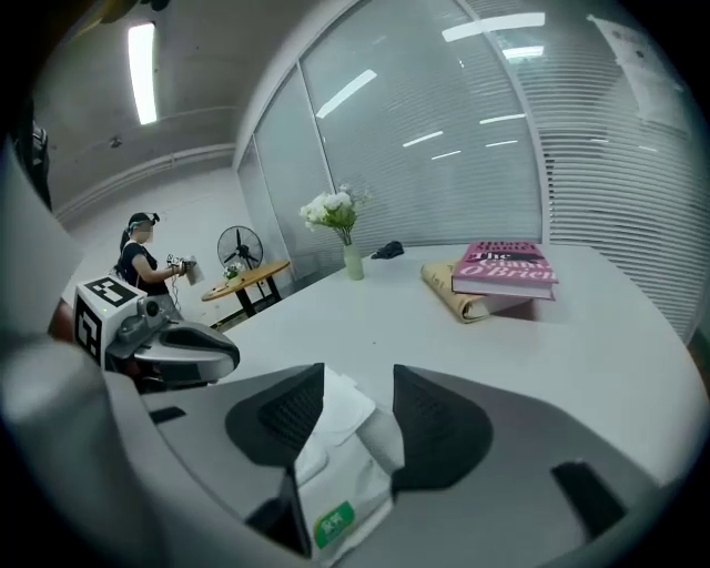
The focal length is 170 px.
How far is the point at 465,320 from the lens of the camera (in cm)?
24.3

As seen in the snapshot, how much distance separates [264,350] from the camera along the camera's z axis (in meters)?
0.326

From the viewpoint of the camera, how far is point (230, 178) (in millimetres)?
2288

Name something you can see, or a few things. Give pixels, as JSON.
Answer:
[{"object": "small green label", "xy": [334, 523]}]

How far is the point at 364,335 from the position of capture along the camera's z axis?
0.297 meters

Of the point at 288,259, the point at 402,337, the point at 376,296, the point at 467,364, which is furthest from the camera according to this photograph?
the point at 288,259

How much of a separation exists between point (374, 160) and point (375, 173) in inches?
2.89

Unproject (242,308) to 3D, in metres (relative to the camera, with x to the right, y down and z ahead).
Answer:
(-2.107, 0.447, 2.697)

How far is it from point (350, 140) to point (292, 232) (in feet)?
3.846

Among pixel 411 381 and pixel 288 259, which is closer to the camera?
pixel 411 381

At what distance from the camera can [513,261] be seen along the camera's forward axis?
0.232m

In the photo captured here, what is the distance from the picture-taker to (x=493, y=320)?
0.232 meters

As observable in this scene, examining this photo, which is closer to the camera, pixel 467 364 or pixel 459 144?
pixel 467 364

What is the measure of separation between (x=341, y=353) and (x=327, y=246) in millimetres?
1230

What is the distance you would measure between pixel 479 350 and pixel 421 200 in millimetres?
745

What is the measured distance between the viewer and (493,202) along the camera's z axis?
1.728 ft

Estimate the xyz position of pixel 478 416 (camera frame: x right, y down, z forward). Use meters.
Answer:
(0.041, 0.045, 0.040)

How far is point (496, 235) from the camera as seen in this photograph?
57.1 centimetres
